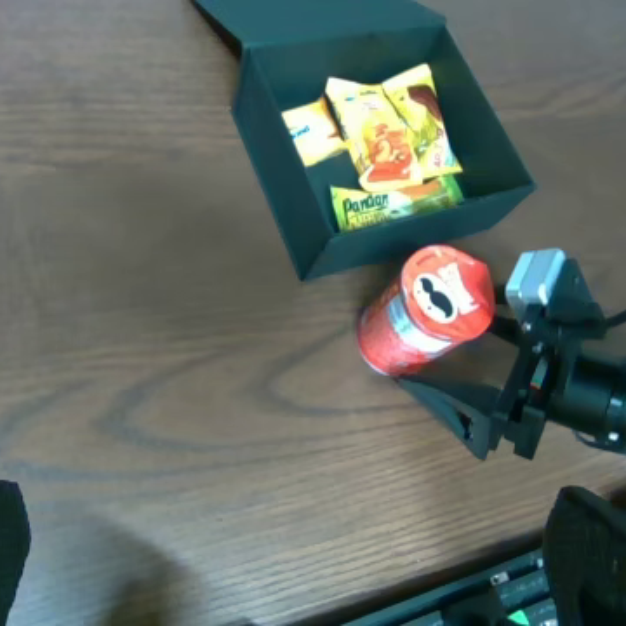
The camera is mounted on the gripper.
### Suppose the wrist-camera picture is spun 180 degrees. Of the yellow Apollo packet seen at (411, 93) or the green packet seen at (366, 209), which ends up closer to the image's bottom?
The yellow Apollo packet.

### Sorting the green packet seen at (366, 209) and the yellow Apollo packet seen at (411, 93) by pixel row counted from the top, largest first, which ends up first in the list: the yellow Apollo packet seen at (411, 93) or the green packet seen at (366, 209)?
The green packet.

